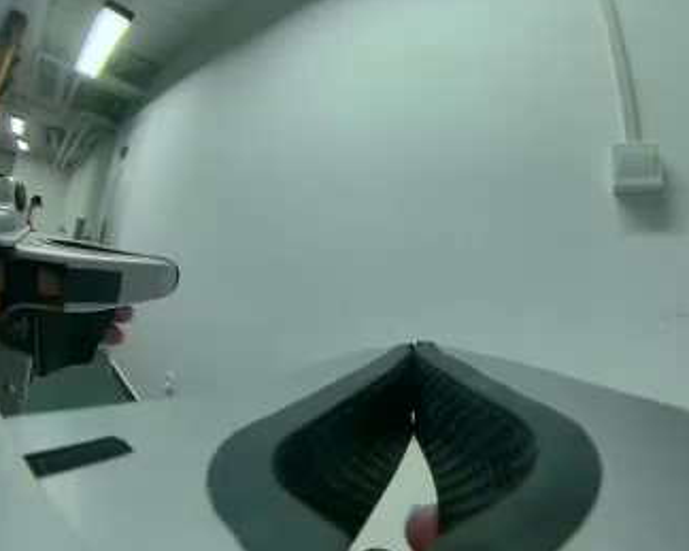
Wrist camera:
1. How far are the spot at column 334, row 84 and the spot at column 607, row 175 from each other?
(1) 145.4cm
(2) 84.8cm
2
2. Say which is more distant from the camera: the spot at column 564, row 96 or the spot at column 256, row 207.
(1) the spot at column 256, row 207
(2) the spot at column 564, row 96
1
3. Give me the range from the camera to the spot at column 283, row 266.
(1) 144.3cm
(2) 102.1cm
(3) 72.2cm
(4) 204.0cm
2
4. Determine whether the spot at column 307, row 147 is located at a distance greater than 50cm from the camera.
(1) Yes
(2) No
1
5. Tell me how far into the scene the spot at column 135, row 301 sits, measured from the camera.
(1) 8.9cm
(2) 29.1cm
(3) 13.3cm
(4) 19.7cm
4
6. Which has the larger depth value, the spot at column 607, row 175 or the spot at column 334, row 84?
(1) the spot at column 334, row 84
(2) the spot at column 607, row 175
1
